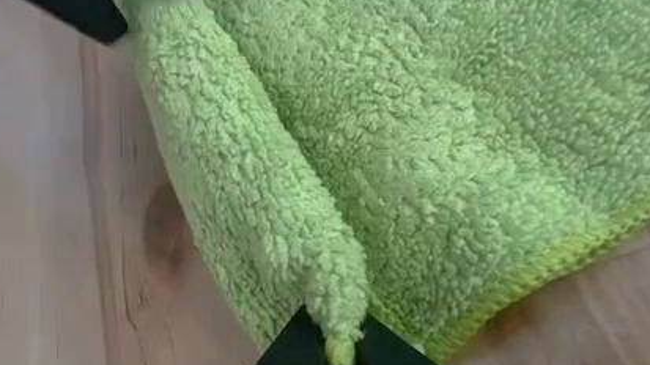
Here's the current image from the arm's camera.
Question: From the jaws, how far left or right is the lime green towel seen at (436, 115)?
1. 25 mm left 2. 25 mm right
Answer: 2

Question: From the fingertips, how far forward (along the gripper axis) is the lime green towel?
Answer: 22 mm.

Question: In the gripper frame, what's the up/down move from the current aim to the lime green towel?
1. 42 mm down 2. 42 mm up
Answer: 2

